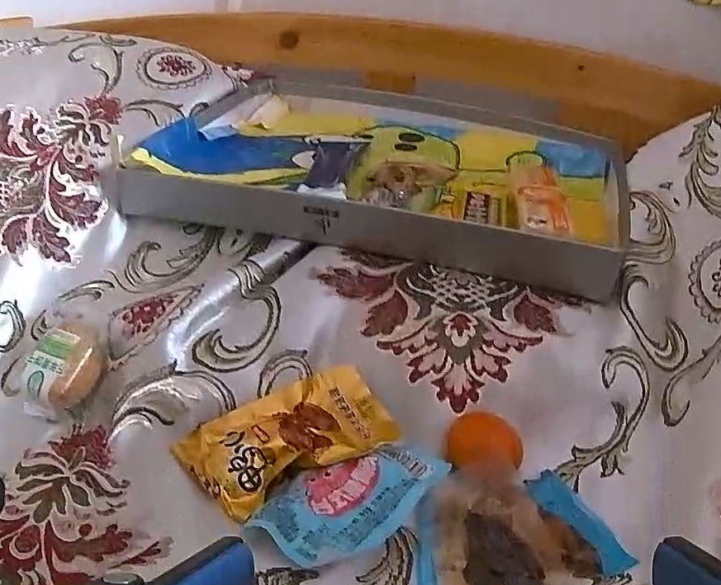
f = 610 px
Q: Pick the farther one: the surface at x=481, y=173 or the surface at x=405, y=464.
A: the surface at x=481, y=173
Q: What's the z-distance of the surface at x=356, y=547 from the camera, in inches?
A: 9.3 in
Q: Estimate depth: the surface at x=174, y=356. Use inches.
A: 12.6 in
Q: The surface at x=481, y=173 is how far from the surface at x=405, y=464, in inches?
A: 11.9 in
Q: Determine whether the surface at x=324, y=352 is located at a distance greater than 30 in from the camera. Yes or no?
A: no
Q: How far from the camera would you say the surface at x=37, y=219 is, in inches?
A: 16.0 in
